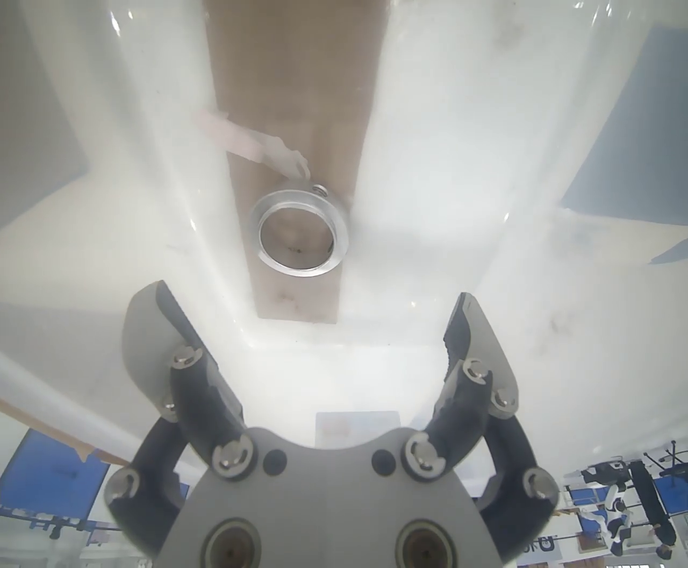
### What is the depth value of the brown strip @ column 292, row 80?
A) 2.0 in B) 1.0 in C) 3.8 in D) 0.5 in
C

### Who's farther from the camera here, pixel column 491, row 154 or pixel column 277, row 443?
A) pixel column 277, row 443 B) pixel column 491, row 154
B

### How far from the camera would you say pixel column 61, row 253 is?
A) 4.1 in B) 6.5 in
B

### What's the depth to pixel column 170, row 249?
A) 3.0 in B) 6.2 in C) 9.0 in D) 4.3 in
B

### camera to pixel column 515, row 191 distance pls
A) 2.2 in B) 4.7 in C) 1.1 in D) 0.5 in
B

